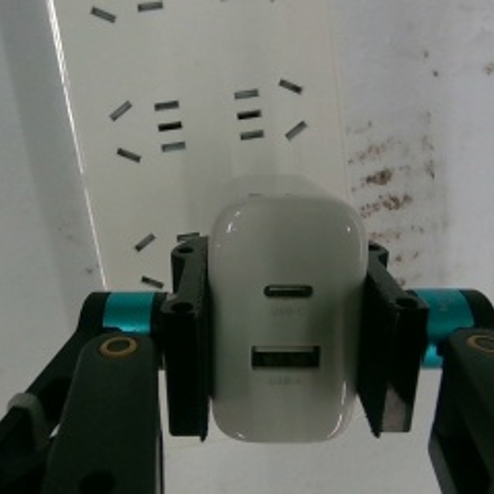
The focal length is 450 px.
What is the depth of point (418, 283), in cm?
18.6
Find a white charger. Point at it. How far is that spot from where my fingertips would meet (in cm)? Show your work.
Where the fingertips would meet: pixel (263, 272), depth ~ 11.2 cm
White charger: pixel (289, 340), depth ~ 9.0 cm
Forward = object depth - fingertip depth = 9.0 - 11.2 = -2.2 cm
Right of the fingertips ~ 0.3 cm
Down from the fingertips ~ 1.2 cm
Total distance = sqrt(forward**2 + right**2 + down**2) = sqrt((-2.2)**2 + 0.3**2 + 1.2**2) = 2.5 cm
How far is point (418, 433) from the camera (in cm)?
19.8
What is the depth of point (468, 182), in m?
0.18
